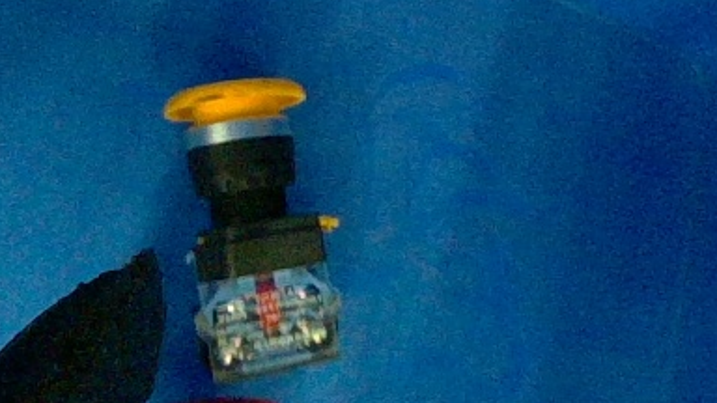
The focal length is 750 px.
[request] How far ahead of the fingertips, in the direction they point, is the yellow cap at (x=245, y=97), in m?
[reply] roughly 0.094 meters
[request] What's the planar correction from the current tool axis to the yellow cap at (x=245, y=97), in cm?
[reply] 4.8 centimeters to the left, 2.3 centimeters down
